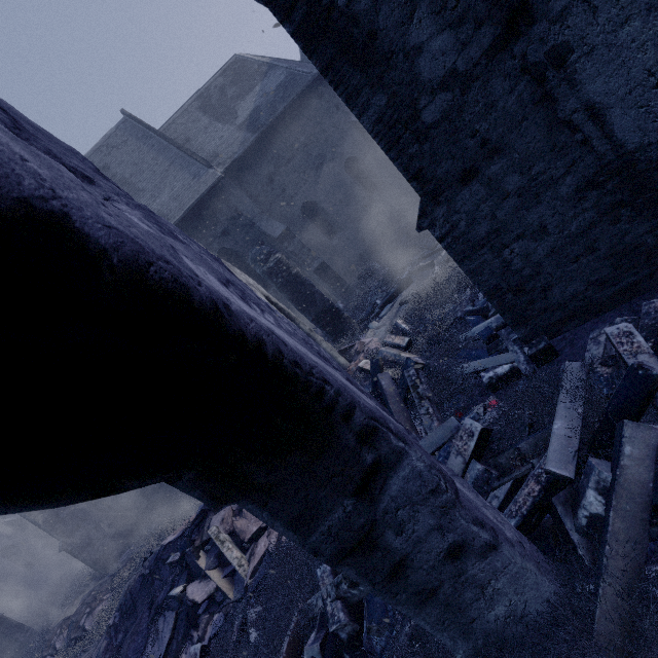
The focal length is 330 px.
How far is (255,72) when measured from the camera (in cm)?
1550

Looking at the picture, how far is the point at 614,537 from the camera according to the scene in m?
2.03

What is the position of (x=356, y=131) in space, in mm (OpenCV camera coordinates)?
(1223, -8887, 14773)

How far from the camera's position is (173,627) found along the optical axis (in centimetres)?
562

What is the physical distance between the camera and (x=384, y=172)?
15.2m

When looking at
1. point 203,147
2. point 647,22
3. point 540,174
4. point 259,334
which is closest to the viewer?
point 259,334

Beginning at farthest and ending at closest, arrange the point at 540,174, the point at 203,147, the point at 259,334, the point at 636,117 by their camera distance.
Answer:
1. the point at 203,147
2. the point at 540,174
3. the point at 636,117
4. the point at 259,334

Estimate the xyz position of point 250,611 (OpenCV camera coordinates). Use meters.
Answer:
(-1.00, 3.61, 4.20)

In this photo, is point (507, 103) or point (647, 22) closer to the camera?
point (647, 22)

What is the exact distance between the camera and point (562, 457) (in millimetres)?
2551

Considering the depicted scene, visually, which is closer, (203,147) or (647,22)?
(647,22)

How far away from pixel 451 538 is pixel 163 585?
7.71m

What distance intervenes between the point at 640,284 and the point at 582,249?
728 mm

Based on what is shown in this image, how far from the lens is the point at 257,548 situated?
5.47 m

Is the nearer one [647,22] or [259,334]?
[259,334]

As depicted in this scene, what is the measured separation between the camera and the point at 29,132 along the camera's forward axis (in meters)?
1.25

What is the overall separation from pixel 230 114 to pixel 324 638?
58.0 feet

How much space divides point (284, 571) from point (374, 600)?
158 cm

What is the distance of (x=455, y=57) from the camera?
292cm

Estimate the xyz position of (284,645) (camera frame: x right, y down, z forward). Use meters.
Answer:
(-0.47, 3.29, 3.42)

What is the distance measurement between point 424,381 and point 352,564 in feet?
10.1

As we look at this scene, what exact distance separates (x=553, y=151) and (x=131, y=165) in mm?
16841

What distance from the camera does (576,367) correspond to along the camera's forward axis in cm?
314
